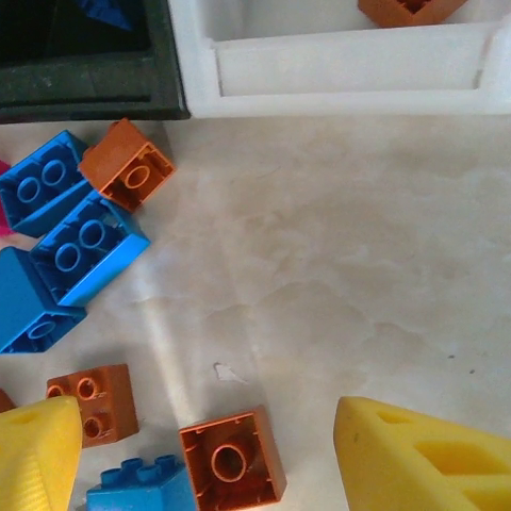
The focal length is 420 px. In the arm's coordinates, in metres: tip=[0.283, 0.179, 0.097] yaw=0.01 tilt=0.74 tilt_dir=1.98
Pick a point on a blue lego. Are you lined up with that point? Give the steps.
Blue lego: at (19, 314)
Spot straight below the gripper: (278, 388)
Error right in the image: about -0.107 m
Error up in the image: about 0.032 m
Image right, in the arm's axes = (cos(yaw), sin(yaw)) = (cos(0.01), sin(0.01)) = (1.000, 0.010)
Image up, in the arm's axes = (-sin(yaw), cos(yaw)) = (-0.010, 1.000)
Move = error right * image right + error up * image up = -0.107 * (1.000, 0.010) + 0.032 * (-0.010, 1.000) = (-0.107, 0.031) m
New position = tip + move = (0.283, 0.179) + (-0.107, 0.031) = (0.176, 0.210) m
Length of the move = sqrt((-0.107)^2 + 0.031^2) = 0.111 m
Lined up (within 0.02 m)? 0.111 >= 0.02, so no
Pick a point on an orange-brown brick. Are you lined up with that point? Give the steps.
Orange-brown brick: at (102, 389)
Spot straight below the gripper: (278, 388)
Error right in the image: about -0.071 m
Error up in the image: about 0.001 m
Image right, in the arm's axes = (cos(yaw), sin(yaw)) = (cos(0.01), sin(0.01)) = (1.000, 0.010)
Image up, in the arm's axes = (-sin(yaw), cos(yaw)) = (-0.010, 1.000)
Move = error right * image right + error up * image up = -0.071 * (1.000, 0.010) + 0.001 * (-0.010, 1.000) = (-0.071, 0.000) m
New position = tip + move = (0.283, 0.179) + (-0.071, 0.000) = (0.212, 0.179) m
Length of the move = sqrt((-0.071)^2 + 0.000^2) = 0.071 m
Lined up (within 0.02 m)? 0.071 >= 0.02, so no
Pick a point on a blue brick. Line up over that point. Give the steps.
Blue brick: at (40, 188)
Spot straight below the gripper: (278, 388)
Error right in the image: about -0.108 m
Error up in the image: about 0.094 m
Image right, in the arm's axes = (cos(yaw), sin(yaw)) = (cos(0.01), sin(0.01)) = (1.000, 0.010)
Image up, in the arm's axes = (-sin(yaw), cos(yaw)) = (-0.010, 1.000)
Move = error right * image right + error up * image up = -0.108 * (1.000, 0.010) + 0.094 * (-0.010, 1.000) = (-0.109, 0.093) m
New position = tip + move = (0.283, 0.179) + (-0.109, 0.093) = (0.174, 0.272) m
Length of the move = sqrt((-0.109)^2 + 0.093^2) = 0.143 m
Lined up already (within 0.02 m)? 0.143 >= 0.02, so no
